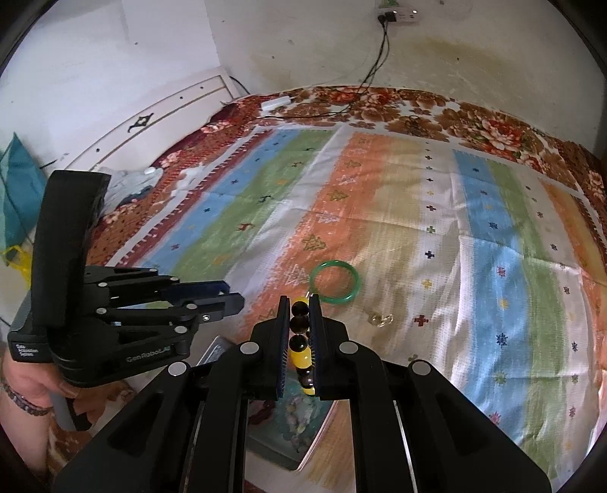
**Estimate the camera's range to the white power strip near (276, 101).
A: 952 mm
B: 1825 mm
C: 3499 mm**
A

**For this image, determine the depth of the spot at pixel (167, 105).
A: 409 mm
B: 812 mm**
B

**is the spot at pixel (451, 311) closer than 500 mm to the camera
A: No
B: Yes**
B

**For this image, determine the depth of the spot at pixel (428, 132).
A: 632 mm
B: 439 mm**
A

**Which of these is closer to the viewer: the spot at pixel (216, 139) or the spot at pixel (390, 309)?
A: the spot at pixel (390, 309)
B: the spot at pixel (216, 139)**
A

